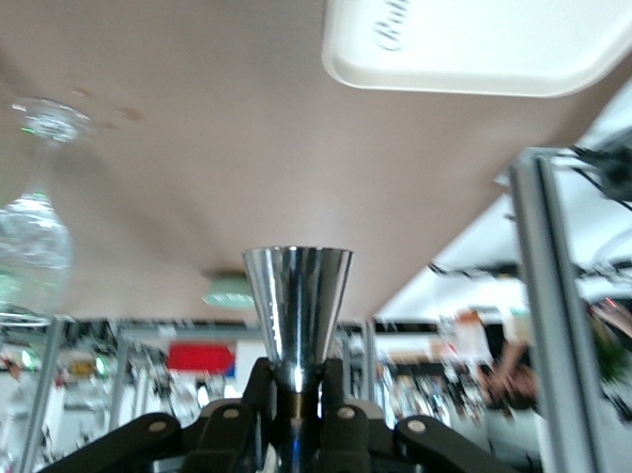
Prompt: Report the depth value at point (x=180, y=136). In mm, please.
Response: about 434 mm

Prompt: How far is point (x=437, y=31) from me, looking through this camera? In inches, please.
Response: about 12 in

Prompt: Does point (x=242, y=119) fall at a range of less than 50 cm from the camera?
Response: yes

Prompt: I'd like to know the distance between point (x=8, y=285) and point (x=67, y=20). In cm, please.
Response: about 21 cm

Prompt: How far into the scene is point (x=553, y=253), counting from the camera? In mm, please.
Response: about 418 mm

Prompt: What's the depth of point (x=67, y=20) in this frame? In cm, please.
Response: about 30 cm

